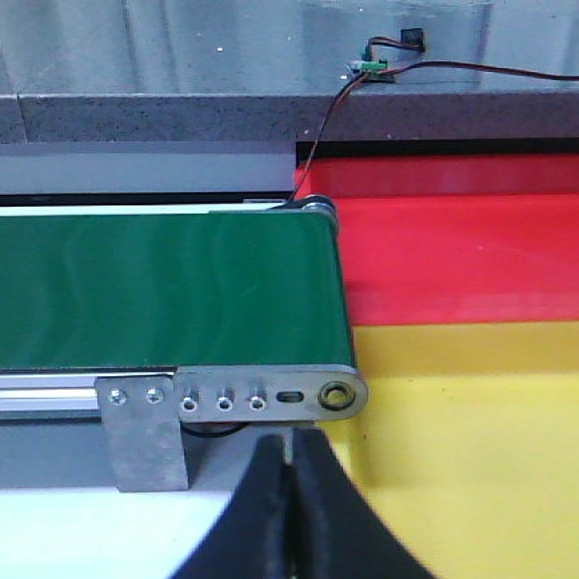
Camera distance of the yellow tray located at (530, 467)? Roughly is fine. Spell it out.
three hundred seventeen millimetres
Give the horizontal offset in the image from the fingertips to the red tray located at (503, 239). Roughly is fine. Spell it out.
right: one hundred sixty-four millimetres
Ignoring left-right and up-down, how far ahead of the fingers along the gripper's pointing direction is the red tray located at (503, 239)? Roughly is fine. Spell it out.
four hundred one millimetres
Measure the sideways offset of the yellow tray located at (530, 467) from the jaws. Roughly is fine. Spell it out.
right: one hundred thirteen millimetres
